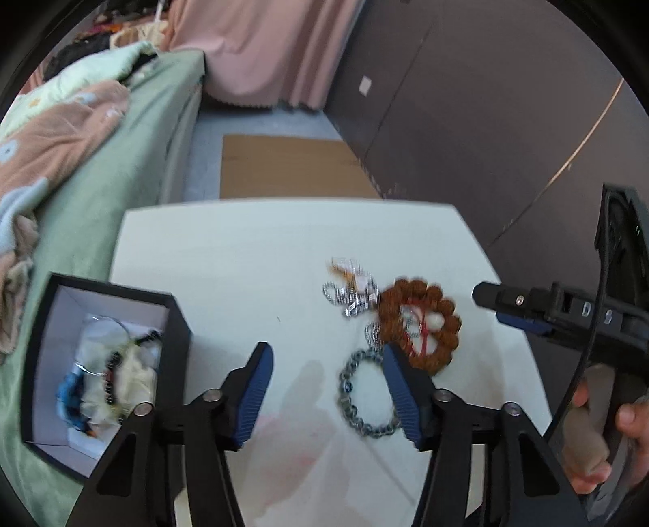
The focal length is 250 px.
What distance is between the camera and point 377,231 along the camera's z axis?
263mm

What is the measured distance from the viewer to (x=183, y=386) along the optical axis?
13.0 cm

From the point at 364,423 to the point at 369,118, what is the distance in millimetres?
1243

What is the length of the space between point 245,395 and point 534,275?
690 millimetres

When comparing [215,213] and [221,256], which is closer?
[221,256]

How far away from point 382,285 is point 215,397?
182 mm

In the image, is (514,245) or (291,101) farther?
(291,101)

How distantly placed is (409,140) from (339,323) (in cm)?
90.2

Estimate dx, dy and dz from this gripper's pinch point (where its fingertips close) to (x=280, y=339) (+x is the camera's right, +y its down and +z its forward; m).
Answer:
(-0.033, 0.007, 0.045)

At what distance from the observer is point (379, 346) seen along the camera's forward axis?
0.195m

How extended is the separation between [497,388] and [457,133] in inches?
29.79

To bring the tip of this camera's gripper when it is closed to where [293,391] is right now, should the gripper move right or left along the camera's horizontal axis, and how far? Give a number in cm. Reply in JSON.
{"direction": "left", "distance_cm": 2.3}

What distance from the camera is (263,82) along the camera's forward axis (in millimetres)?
995

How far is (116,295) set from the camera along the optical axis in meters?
0.105

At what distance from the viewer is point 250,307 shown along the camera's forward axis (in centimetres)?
18.1

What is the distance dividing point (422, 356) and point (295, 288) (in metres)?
0.118

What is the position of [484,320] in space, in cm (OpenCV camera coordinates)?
(18.2, 4.5, 24.3)

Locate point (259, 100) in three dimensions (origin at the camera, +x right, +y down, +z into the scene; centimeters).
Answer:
(-37.9, -102.6, 110.4)

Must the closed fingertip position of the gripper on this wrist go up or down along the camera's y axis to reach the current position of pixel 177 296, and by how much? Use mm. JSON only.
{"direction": "up", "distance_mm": 23}

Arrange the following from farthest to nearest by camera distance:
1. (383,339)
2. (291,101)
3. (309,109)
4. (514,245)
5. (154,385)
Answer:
1. (309,109)
2. (291,101)
3. (514,245)
4. (383,339)
5. (154,385)

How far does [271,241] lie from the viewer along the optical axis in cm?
21.7

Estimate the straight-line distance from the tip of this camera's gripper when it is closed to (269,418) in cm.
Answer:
6.8

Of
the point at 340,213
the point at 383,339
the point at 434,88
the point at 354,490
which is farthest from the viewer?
the point at 434,88

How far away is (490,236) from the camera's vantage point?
0.593 m

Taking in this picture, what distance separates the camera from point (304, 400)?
15.7 cm

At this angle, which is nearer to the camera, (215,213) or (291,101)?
(215,213)

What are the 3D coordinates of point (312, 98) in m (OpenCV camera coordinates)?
(-0.087, -1.146, 1.253)
